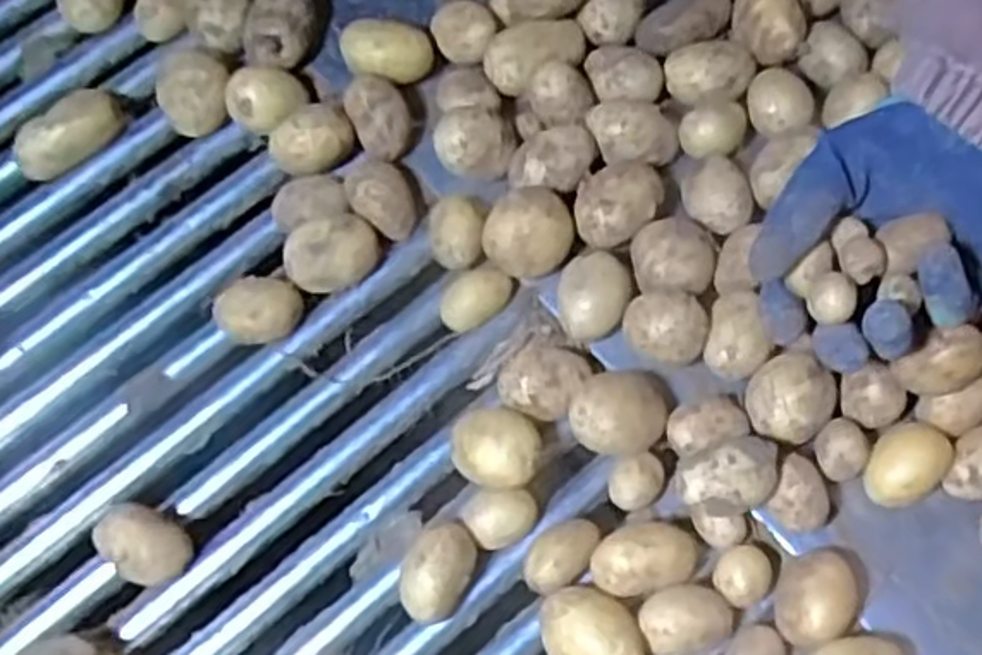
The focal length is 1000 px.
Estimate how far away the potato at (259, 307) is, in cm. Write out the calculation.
Endpoints: (212, 309), (305, 309)
True size ~ 4.6 cm
Size in the image = 305 - 212 = 93 px
Distance from the camera = focal length * true size / size in the image = 1000 * 4.6 / 93 = 49.5 cm
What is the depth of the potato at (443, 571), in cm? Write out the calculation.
Endpoints: (461, 521), (412, 620)
True size ~ 5.0 cm
Size in the image = sqrt((461 - 412)**2 + (620 - 521)**2) = 110 px
Distance from the camera = focal length * true size / size in the image = 1000 * 5.0 / 110 = 45.5 cm
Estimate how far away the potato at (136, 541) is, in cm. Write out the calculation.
Endpoints: (93, 544), (194, 544)
True size ~ 4.7 cm
Size in the image = 194 - 93 = 101 px
Distance from the camera = focal length * true size / size in the image = 1000 * 4.7 / 101 = 46.5 cm
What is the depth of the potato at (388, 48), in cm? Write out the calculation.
Endpoints: (339, 38), (436, 62)
True size ~ 5.4 cm
Size in the image = sqrt((436 - 339)**2 + (62 - 38)**2) = 100 px
Distance from the camera = focal length * true size / size in the image = 1000 * 5.4 / 100 = 54.0 cm
